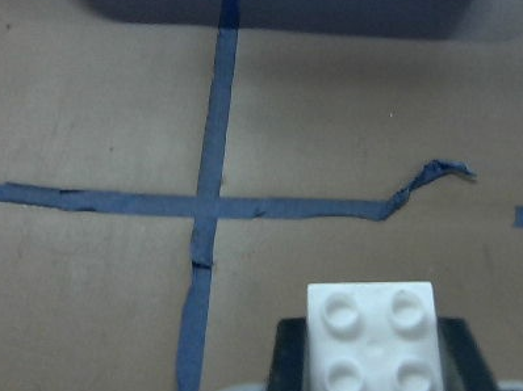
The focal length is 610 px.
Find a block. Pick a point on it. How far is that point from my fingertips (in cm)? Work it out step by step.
Where the fingertips would meet: at (372, 357), depth ≈ 16.0 cm
Block: at (372, 335), depth ≈ 14.4 cm
Ahead = object depth - fingertip depth = 14.4 - 16.0 = -1.6 cm
Right of the fingertips ≈ -0.1 cm
Down from the fingertips ≈ -1.1 cm
Distance = sqrt(ahead^2 + right^2 + down^2) = sqrt((-1.6)^2 + (-0.1)^2 + (-1.1)^2) = 1.9 cm
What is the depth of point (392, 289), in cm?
15.1
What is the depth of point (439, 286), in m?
0.268
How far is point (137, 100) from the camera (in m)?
0.313
